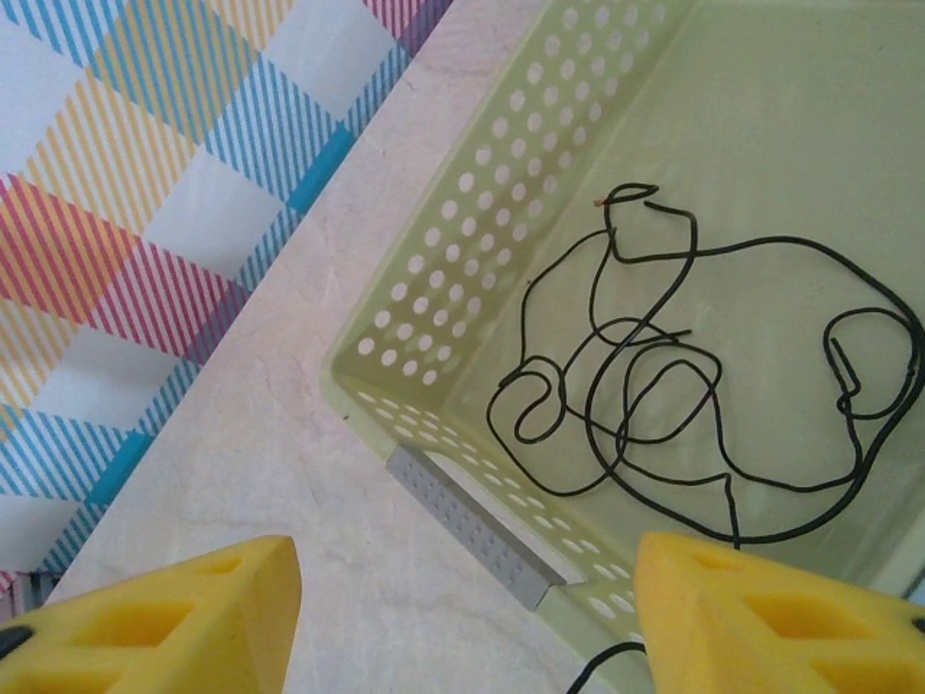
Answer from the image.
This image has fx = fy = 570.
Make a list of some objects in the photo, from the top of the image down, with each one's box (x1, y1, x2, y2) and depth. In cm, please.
1. green plastic basket: [325, 0, 925, 655], 25.0 cm
2. checkered cloth: [0, 0, 451, 571], 43.4 cm
3. black wire: [486, 182, 925, 548], 26.4 cm

